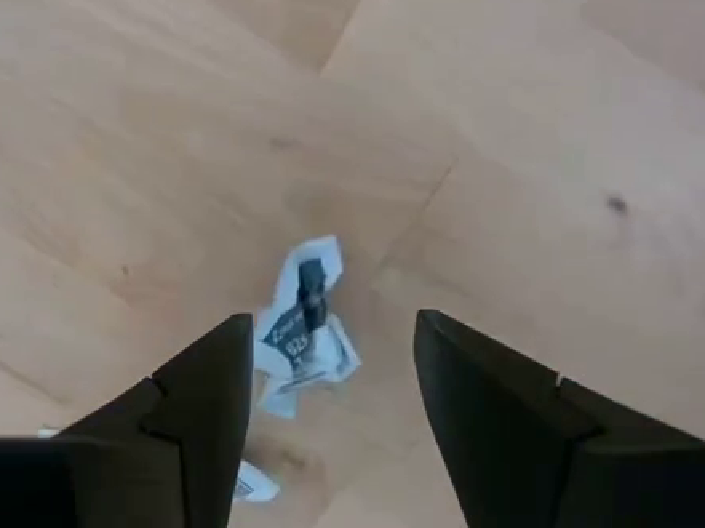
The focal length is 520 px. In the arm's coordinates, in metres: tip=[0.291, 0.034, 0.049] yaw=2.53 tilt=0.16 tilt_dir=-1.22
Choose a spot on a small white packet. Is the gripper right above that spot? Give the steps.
Small white packet: pixel (306, 354)
Going straight down, the gripper lands at: (340, 263)
Offset right in the picture ~ -0.009 m
Offset up in the picture ~ -0.027 m
Picture right, in the arm's axes = (cos(yaw), sin(yaw)) = (cos(2.53), sin(2.53)) = (-0.819, 0.574)
Picture up, in the arm's axes = (-sin(yaw), cos(yaw)) = (-0.574, -0.819)
Move = offset right * picture right + offset up * picture up = -0.009 * (-0.819, 0.574) + (-0.027) * (-0.574, -0.819) = (0.023, 0.017) m
Target = tip + move = (0.291, 0.034) + (0.023, 0.017) = (0.314, 0.051) m
Distance to move = sqrt(0.023**2 + 0.017**2) = 0.029 m
Lined up (within 0.02 m)? 0.029 >= 0.02, so no
